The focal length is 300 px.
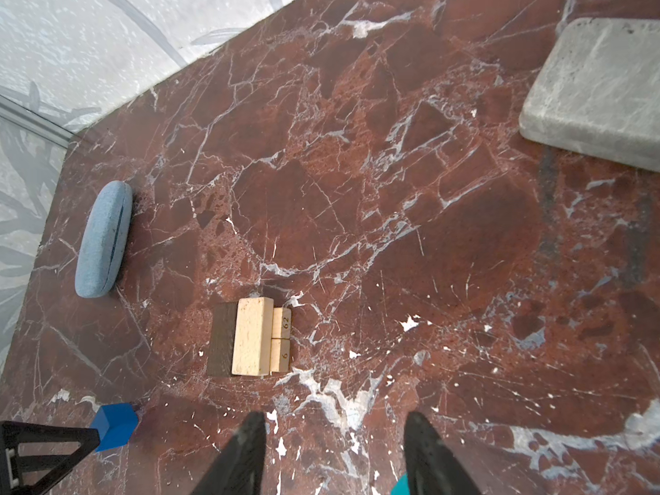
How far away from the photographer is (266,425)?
25.7 cm

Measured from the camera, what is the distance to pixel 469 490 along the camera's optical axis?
0.063m

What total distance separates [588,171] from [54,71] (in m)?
0.799

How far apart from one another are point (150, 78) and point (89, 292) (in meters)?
0.385

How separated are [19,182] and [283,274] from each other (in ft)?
2.325

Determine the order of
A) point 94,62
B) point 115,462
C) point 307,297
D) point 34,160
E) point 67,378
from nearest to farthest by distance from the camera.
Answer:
point 307,297 → point 115,462 → point 67,378 → point 94,62 → point 34,160

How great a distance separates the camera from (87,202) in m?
0.533

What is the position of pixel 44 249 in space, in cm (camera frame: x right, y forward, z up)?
(-53.5, 56.7, -0.4)

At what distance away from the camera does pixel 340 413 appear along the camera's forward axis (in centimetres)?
23.0

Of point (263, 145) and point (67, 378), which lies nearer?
point (263, 145)

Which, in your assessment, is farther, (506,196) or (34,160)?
(34,160)

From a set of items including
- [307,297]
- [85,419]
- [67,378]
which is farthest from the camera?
[67,378]

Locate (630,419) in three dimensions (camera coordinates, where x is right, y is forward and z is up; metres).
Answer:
(0.160, 0.159, -0.086)

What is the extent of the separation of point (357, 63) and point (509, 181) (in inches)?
7.74

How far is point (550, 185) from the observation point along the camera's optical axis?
20.6 centimetres

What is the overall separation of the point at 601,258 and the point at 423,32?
0.237 meters

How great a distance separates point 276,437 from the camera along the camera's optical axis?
250 millimetres

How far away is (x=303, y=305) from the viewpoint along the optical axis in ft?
0.894

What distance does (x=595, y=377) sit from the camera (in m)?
0.170

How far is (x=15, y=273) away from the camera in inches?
24.00

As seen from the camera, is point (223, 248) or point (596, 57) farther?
point (223, 248)

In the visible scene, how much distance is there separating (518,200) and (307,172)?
190 millimetres

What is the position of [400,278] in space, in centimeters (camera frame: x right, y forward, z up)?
(5.5, 23.7, -2.3)
